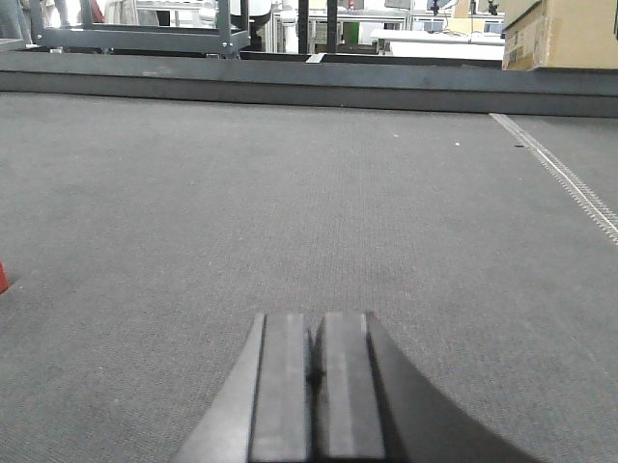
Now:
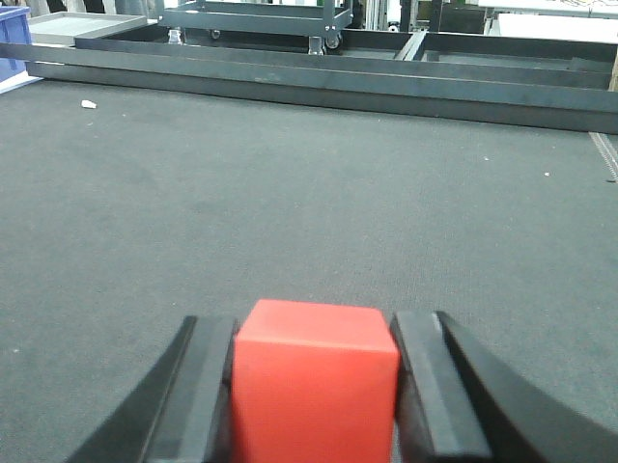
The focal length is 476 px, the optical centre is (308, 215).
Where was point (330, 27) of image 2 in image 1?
[228, 44]
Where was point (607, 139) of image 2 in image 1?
[508, 118]
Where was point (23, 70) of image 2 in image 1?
out of view
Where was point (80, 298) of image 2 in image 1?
out of view
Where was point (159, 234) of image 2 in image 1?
[10, 218]
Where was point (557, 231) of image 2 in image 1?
[478, 188]
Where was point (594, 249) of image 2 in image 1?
[517, 199]
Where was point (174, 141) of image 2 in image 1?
[42, 133]
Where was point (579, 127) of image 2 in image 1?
[480, 109]
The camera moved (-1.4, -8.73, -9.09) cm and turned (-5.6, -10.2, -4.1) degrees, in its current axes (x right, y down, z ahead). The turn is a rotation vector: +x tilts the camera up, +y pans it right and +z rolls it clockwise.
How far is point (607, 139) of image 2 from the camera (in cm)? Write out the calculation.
Match in image 1: (508, 118)
Lens distortion: small
With the camera's turn undone = (508, 118) rotated by (5.6, 10.2, 4.1) degrees = (633, 76)
Shift in y = 76 - 139 = -63 px
Pixels from centre = 76 - 215 = -139 px
Depth = (focal length × move down - pixels from centre × move ahead) / shift = (476 × (-8.73) - (-139) × (-9.09)) / (-63) = (-4155.48 - 1263.51) / (-63) = -5418.99 / (-63) = 86.0 cm
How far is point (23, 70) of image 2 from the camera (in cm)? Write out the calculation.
Match in image 1: out of view, so can't triangulate
Depth ≈ 127.7 cm
